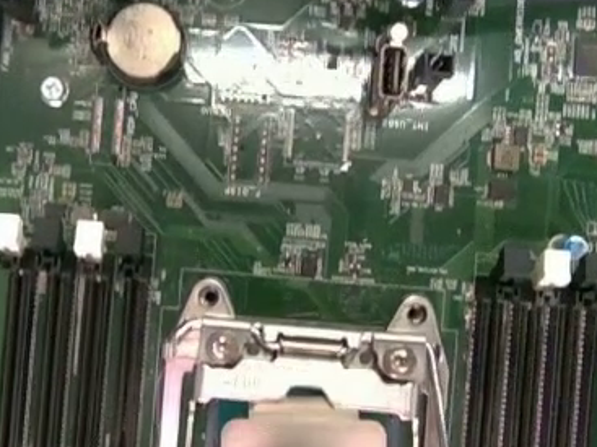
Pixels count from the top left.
Range to the surface at (209,2)? Answer in a sentence. The camera is 17.9 centimetres from the surface at (209,2).
In this picture, how far from the camera is the two-screw bracket seen at (298,347)? Tell me briefly. 16.6 centimetres, roughly.
What is the distance between the camera and the surface at (233,238)? Answer in a sentence. It's 17.3 centimetres away.
Guess how far the surface at (586,308) is from the lens. Tell me briefly. Depth: 17.0 centimetres.
please estimate depth for the surface at (82,25)
Tell me briefly. Estimated at 17.6 centimetres.
Tell me the distance between the two-screw bracket seen at (298,347) and the surface at (233,238). Tell me briefly. Straight line: 3.4 centimetres.
Kindly provide the distance between the surface at (309,311) and the surface at (196,247). Tell me briefly. 3.5 centimetres
